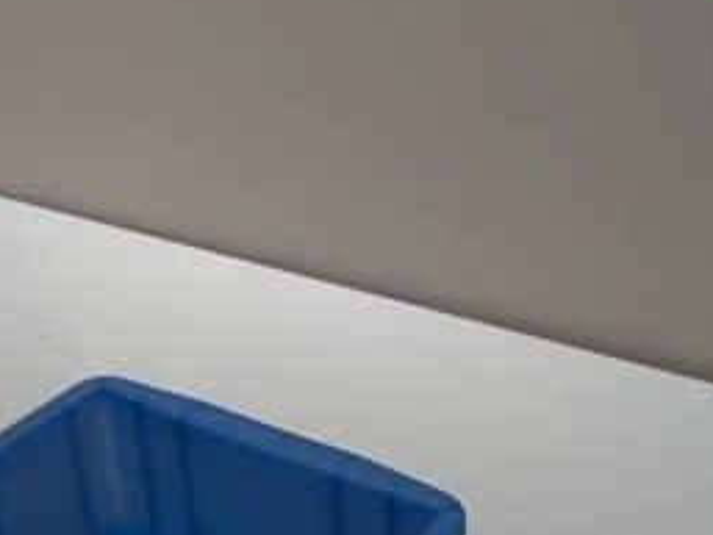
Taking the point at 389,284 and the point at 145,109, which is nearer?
the point at 389,284

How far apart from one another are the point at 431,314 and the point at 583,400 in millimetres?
118

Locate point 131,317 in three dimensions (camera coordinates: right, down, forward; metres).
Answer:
(-0.132, 0.030, 0.642)

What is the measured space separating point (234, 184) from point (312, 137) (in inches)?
2.92

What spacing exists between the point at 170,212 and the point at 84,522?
0.32 metres

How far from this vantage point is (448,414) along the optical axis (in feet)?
1.78

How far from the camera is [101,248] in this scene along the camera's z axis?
0.72m

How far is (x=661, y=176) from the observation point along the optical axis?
53.5 centimetres

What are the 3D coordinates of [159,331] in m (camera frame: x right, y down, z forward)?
(-0.113, 0.037, 0.624)

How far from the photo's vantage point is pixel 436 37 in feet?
1.88

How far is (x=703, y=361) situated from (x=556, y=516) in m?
0.14

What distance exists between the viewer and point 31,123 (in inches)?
30.37

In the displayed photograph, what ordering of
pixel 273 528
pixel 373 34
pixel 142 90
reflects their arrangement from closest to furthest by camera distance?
1. pixel 273 528
2. pixel 373 34
3. pixel 142 90

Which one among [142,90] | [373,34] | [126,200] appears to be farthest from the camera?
[126,200]

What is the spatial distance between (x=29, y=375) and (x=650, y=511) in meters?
0.33

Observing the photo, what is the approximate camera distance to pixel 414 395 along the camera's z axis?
1.834 ft

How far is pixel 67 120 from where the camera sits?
74.8 centimetres

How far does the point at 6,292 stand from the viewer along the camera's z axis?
2.217 feet

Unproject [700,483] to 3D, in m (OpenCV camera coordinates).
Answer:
(0.153, 0.097, 0.484)

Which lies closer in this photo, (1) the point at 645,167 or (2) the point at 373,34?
(1) the point at 645,167

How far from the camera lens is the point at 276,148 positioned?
0.66 metres

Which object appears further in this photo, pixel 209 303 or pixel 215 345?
pixel 209 303

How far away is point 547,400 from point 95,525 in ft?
0.76
